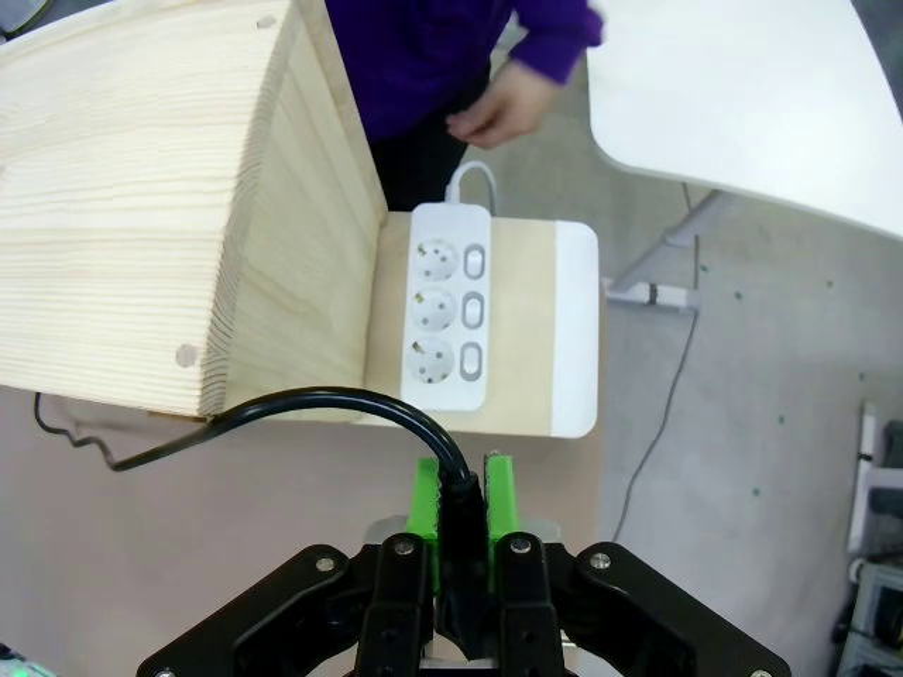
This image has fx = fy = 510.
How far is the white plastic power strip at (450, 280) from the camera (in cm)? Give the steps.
Real span ≈ 17.6 cm
Edge pixels: (442, 411), (455, 204)
Apparent span = √((455 − 442)² + (411 − 204)²) = 207 px
Depth = focal length × real span / apparent span = 510 × 17.6 / 207 = 43.4 cm
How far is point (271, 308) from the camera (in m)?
0.213
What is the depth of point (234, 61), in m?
0.172
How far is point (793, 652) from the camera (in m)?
1.244
